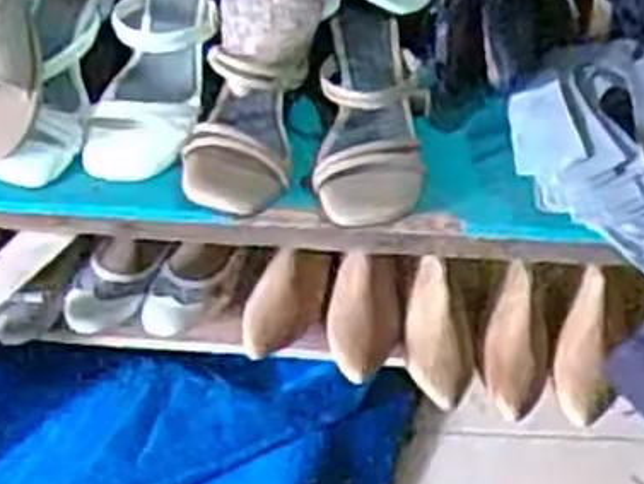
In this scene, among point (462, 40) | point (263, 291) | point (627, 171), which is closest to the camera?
point (627, 171)

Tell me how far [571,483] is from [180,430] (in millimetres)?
470

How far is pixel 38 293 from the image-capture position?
121.8 cm

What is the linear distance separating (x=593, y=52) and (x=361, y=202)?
0.735 ft

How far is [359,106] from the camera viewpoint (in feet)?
2.987

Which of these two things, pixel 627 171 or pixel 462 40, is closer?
pixel 627 171

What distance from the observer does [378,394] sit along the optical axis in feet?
4.419

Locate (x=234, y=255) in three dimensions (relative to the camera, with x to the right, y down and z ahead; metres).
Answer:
(-0.095, 0.015, 1.245)

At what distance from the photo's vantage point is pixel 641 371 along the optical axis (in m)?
1.055

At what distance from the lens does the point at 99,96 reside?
956mm

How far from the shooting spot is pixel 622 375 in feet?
3.571

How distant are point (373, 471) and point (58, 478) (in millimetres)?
360

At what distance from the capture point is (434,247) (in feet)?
3.069

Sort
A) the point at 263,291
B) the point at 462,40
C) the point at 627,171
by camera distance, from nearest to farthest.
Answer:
1. the point at 627,171
2. the point at 462,40
3. the point at 263,291

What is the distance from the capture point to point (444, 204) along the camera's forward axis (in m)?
0.921

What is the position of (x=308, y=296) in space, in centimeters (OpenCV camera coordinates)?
(-1.5, 5.9, 124.9)

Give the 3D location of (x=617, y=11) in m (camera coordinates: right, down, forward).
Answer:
(0.242, -0.190, 0.961)

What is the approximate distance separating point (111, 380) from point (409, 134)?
0.581 m

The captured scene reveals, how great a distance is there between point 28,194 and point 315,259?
406 millimetres

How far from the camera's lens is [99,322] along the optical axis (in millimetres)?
1238

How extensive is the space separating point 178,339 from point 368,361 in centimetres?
20.6

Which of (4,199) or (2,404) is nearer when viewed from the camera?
(4,199)
